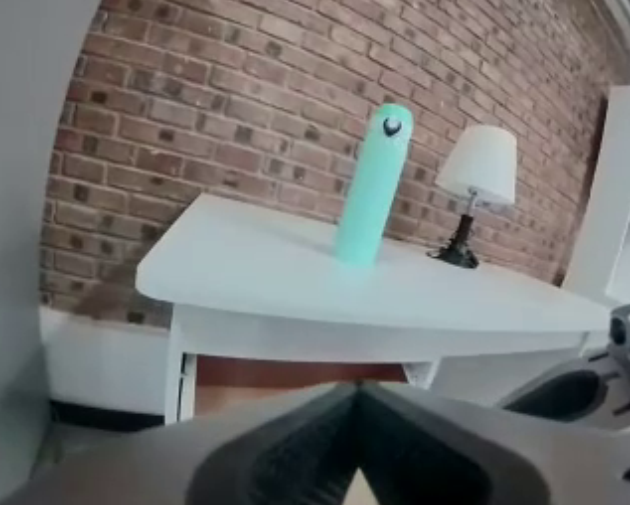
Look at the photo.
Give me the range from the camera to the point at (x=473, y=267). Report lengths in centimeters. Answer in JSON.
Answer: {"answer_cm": 70.6}
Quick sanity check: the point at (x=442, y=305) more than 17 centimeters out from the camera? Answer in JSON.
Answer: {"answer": true}
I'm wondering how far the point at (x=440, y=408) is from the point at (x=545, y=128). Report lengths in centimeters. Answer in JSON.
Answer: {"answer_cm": 148.7}
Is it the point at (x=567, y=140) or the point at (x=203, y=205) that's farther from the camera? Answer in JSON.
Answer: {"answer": "point at (x=567, y=140)"}
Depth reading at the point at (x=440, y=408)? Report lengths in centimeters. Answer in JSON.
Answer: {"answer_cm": 8.2}
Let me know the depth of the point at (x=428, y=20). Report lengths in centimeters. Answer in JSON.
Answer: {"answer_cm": 74.9}
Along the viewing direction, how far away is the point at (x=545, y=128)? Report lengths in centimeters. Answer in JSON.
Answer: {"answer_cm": 103.3}
